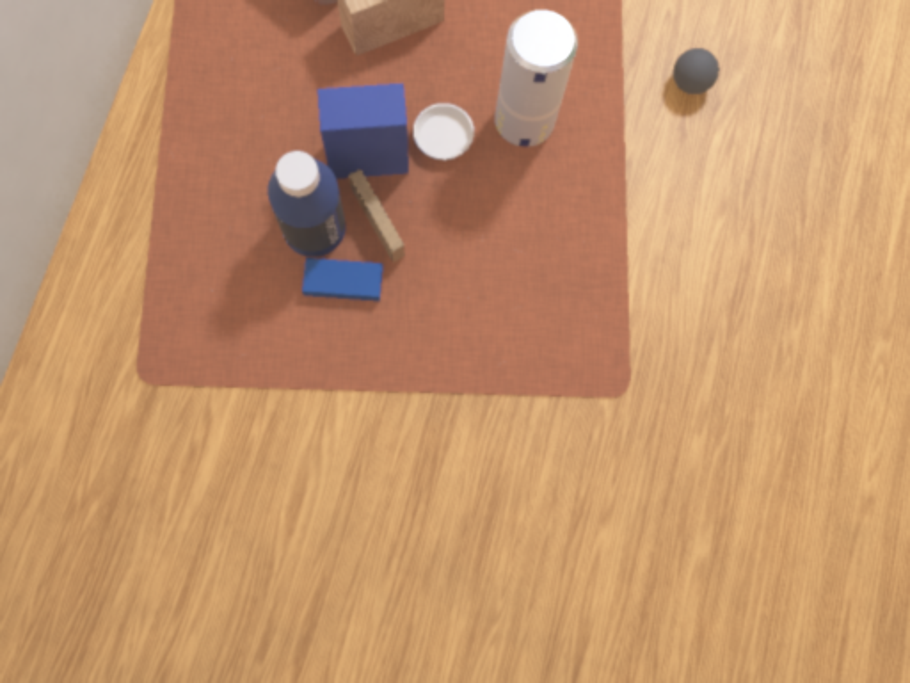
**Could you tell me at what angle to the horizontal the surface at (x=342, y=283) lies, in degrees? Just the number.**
1

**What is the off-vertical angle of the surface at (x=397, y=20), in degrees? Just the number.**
0

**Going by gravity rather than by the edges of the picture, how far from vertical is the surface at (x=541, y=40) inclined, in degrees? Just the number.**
90

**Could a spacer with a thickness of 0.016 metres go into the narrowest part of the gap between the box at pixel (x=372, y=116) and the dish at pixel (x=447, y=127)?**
nope

